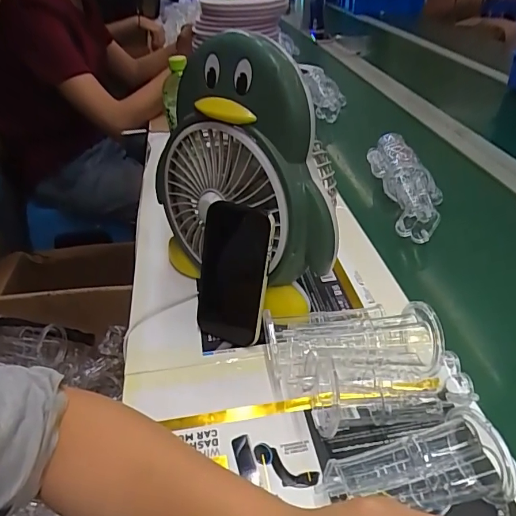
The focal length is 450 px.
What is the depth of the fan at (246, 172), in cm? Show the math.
Opposite edges: (268, 37), (268, 286)
Real span ~ 28.0 cm
Apparent span = 286 - 37 = 249 px
Depth = focal length * real span / apparent span = 450 * 28.0 / 249 = 50.6 cm
